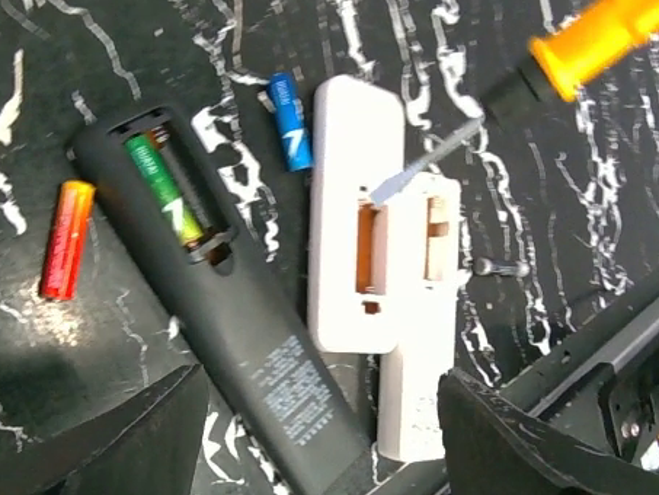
Q1. When passing the blue battery at (287, 102) over to the red-orange battery at (66, 239), does the object travel leftward in the photo?
[1] yes [2] no
A1. 1

Q2. To tow the red-orange battery at (66, 239) further from the centre of the photo, which side of it should the rope be tied to, right or left?
[1] left [2] right
A2. 1

Q3. Does the green battery at (169, 194) appear somewhere other than left of the photo's centre?
[1] no [2] yes
A3. 1

Q4. Someone behind the camera is looking at the blue battery at (287, 102). Which way should they turn their head to see the green battery at (169, 194), right or left?
[1] left [2] right
A4. 1

